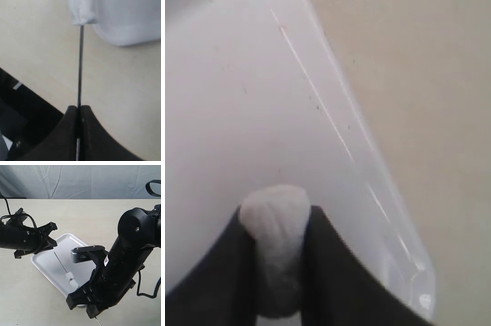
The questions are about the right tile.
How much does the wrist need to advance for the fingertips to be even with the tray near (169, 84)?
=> It's 7.3 cm.
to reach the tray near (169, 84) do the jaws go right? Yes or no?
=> no
